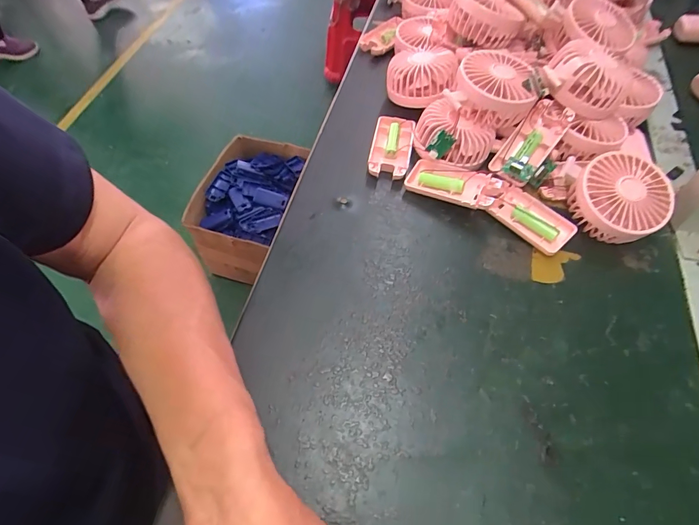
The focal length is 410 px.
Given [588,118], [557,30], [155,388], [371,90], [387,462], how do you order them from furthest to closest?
[371,90] > [557,30] > [588,118] > [387,462] > [155,388]

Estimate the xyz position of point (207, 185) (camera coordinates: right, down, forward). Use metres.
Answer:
(-0.389, -0.211, 1.121)

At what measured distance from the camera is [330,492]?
0.294 m

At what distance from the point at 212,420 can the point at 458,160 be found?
363 millimetres

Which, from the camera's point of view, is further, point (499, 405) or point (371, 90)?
point (371, 90)

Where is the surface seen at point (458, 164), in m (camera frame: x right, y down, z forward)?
(0.121, -0.109, 0.453)

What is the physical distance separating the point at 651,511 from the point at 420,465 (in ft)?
0.542

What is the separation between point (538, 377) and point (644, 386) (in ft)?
0.292

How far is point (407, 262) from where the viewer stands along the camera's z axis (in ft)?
1.319

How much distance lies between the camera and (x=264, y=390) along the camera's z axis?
0.337 meters

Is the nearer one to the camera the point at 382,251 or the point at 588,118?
the point at 382,251

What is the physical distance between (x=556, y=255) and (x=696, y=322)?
0.131m

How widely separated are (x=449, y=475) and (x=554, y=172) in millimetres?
323

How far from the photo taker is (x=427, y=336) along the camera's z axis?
0.360 m

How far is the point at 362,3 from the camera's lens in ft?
6.157

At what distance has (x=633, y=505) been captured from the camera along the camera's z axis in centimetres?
29.2

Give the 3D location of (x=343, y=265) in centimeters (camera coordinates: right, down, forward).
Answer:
(-0.6, 0.3, 39.8)

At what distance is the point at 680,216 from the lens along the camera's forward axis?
41.6cm

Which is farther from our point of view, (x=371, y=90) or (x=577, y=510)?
(x=371, y=90)

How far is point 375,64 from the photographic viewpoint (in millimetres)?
625

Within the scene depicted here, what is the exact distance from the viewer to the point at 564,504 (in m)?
0.294

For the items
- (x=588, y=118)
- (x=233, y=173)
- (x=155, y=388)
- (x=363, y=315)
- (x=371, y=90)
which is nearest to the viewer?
(x=155, y=388)

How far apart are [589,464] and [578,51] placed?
1.355 feet
